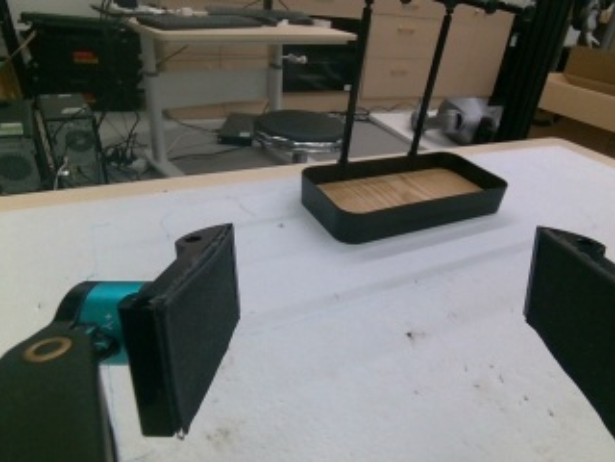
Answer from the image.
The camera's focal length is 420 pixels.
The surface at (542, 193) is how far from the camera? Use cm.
50.6 centimeters

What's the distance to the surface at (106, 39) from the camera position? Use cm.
233.6 centimeters

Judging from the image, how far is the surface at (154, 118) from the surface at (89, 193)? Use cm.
144.4 centimeters

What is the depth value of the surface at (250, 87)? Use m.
2.071 meters

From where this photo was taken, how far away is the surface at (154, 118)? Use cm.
172.7 centimeters

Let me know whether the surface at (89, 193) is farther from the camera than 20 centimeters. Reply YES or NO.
YES

